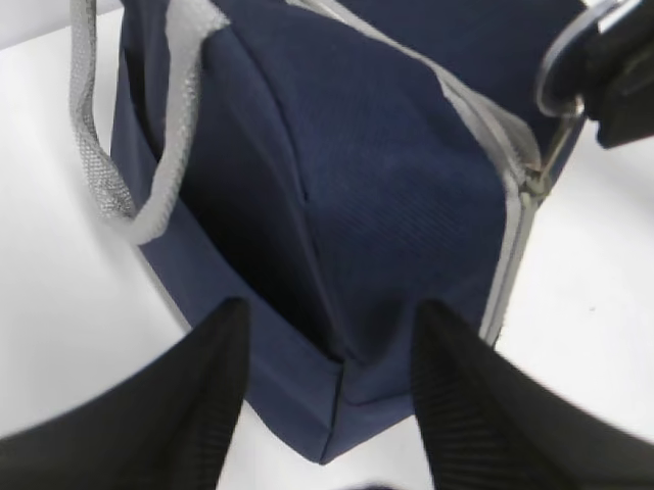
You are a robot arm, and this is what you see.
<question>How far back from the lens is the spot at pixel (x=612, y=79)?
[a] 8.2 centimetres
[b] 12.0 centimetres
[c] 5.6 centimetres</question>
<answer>b</answer>
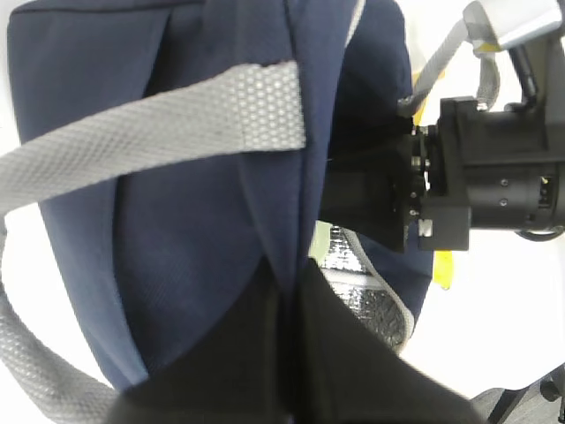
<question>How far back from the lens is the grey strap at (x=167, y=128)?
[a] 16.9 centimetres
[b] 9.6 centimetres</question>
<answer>b</answer>
